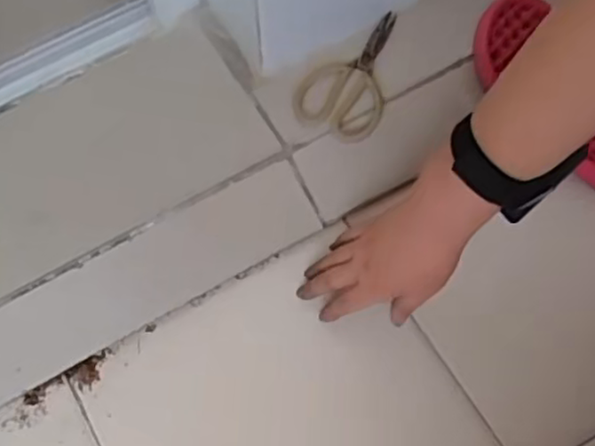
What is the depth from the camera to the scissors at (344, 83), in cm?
66.7
